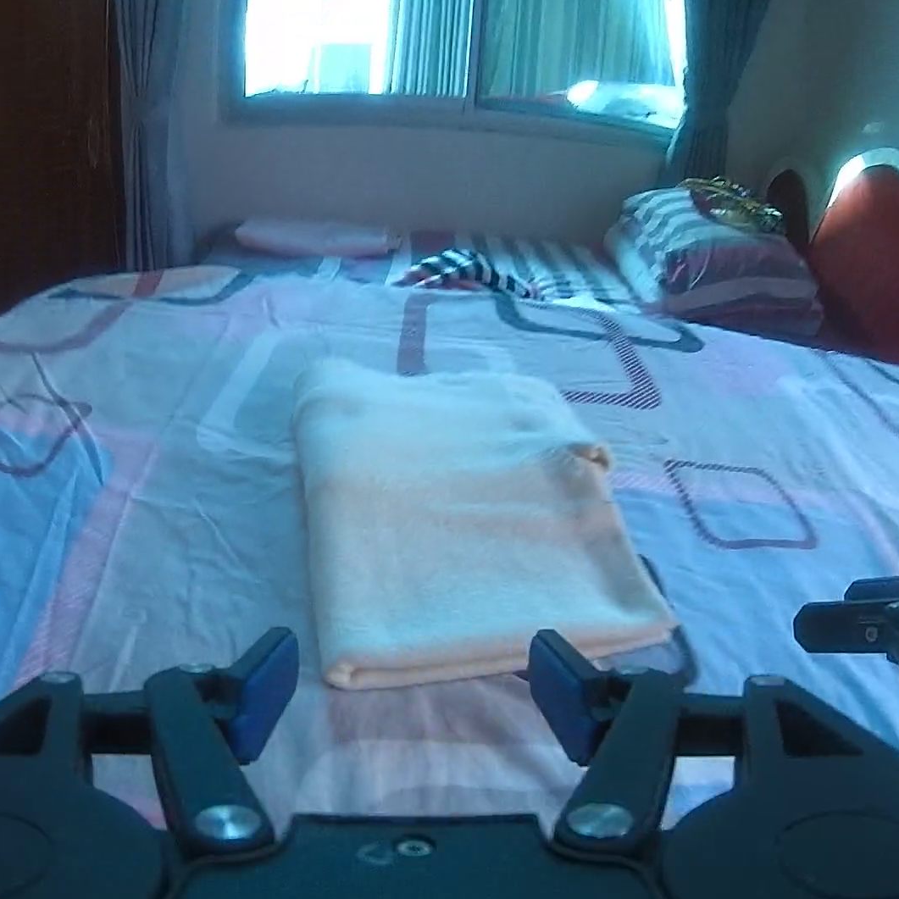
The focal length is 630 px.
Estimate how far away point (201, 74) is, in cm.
179.2
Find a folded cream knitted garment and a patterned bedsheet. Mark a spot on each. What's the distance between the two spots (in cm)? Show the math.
Folded cream knitted garment: pixel (457, 524), depth ≈ 36.0 cm
Patterned bedsheet: pixel (8, 511), depth ≈ 36.4 cm
Gap across the image ≈ 30.0 cm
Depth gap = 36.4 - 36.0 = 0.4 cm
Straight-line distance = sqrt(gap across the image^2 + depth gap^2) = sqrt(30.0^2 + 0.4^2) = 30.0 cm
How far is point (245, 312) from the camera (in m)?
0.672
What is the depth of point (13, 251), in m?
2.095
